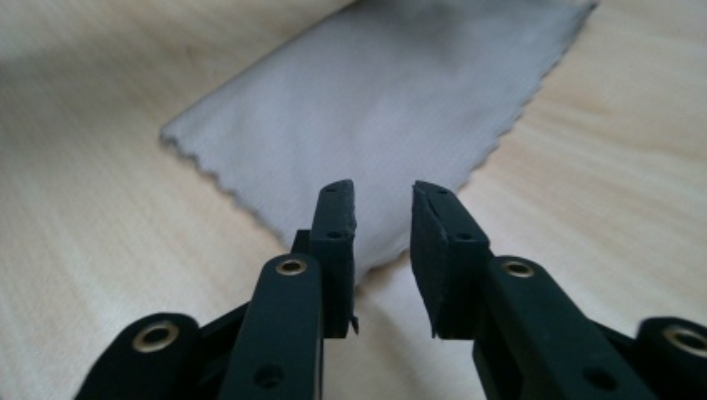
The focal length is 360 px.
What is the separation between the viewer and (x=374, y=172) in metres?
0.164

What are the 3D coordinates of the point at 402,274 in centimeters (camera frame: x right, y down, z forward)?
(1.9, 2.8, 13.6)

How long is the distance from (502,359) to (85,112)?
0.218 m

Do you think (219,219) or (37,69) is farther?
(37,69)

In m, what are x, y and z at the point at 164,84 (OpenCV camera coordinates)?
(-0.104, -0.064, 0.199)

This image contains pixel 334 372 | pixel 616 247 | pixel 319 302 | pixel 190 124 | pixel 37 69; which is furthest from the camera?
pixel 37 69

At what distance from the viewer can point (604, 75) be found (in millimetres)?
205

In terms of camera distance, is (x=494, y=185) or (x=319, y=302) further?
(x=494, y=185)

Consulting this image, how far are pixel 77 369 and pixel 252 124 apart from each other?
12.0cm

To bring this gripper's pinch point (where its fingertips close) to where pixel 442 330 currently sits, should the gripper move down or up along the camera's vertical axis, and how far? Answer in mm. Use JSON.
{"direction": "down", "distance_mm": 21}

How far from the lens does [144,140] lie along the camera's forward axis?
175 mm

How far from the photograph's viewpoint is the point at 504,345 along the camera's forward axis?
62 millimetres

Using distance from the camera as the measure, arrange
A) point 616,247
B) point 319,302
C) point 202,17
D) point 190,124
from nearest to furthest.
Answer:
point 319,302 → point 616,247 → point 190,124 → point 202,17

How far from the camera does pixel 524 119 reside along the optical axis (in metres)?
0.184

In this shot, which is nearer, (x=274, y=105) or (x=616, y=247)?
(x=616, y=247)

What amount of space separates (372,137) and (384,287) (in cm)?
7.6

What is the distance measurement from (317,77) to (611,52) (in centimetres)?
17.9

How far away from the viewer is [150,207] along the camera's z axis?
0.153 meters

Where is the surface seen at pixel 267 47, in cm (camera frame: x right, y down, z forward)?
(-5.2, -9.3, 22.0)

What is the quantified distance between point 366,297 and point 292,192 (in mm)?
56

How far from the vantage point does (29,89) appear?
0.643ft

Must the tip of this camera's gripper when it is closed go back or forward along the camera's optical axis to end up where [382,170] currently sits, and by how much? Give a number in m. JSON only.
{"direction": "forward", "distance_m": 0.052}

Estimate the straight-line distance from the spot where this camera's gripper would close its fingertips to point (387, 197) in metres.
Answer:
0.045

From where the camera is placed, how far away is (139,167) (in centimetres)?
16.5

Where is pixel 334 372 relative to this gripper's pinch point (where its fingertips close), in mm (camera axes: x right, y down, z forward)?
(-15, 49, 4)

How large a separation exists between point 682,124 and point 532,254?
4.81 inches

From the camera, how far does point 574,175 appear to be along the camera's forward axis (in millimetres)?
163
